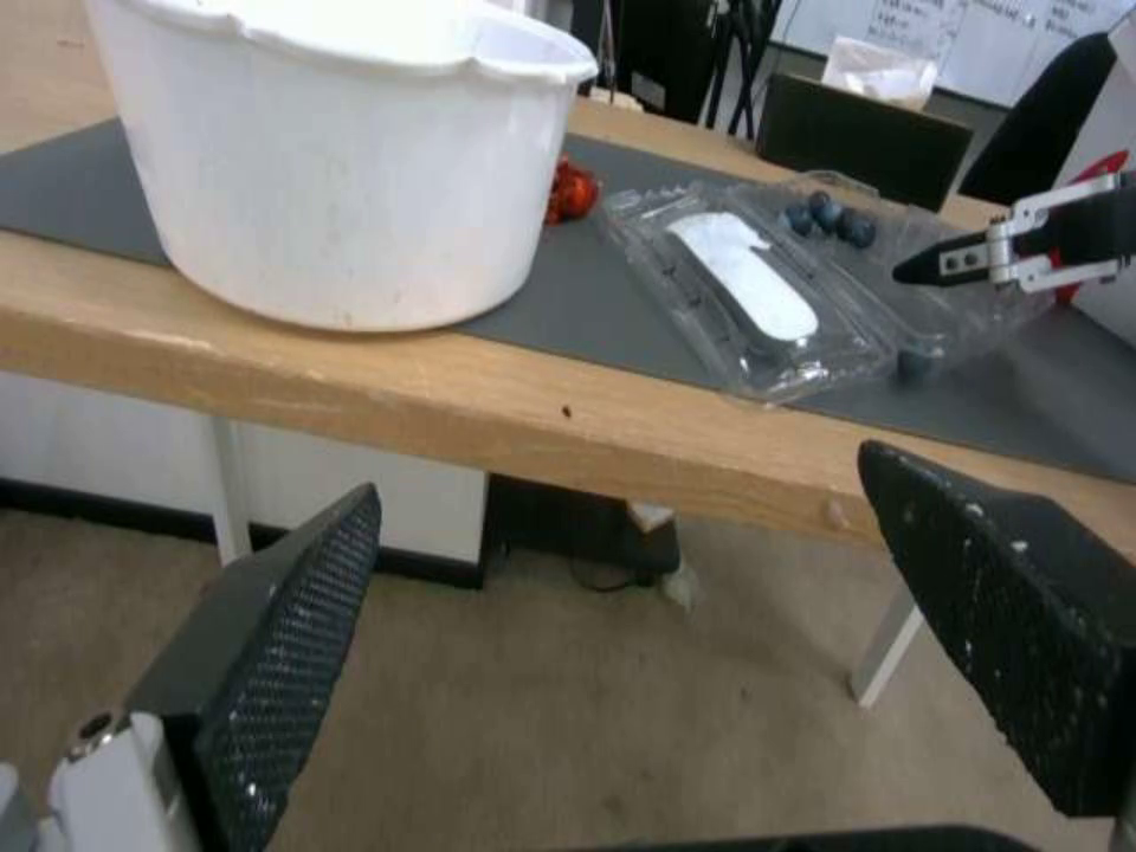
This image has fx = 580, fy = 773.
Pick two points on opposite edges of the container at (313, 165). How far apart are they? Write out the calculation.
Actual span ≈ 17.4 cm
Opposite edges: (136, 165), (554, 165)
Apparent span = 554 - 136 = 418 px
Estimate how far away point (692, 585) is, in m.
1.357
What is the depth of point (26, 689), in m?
0.932
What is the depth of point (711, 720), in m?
1.144
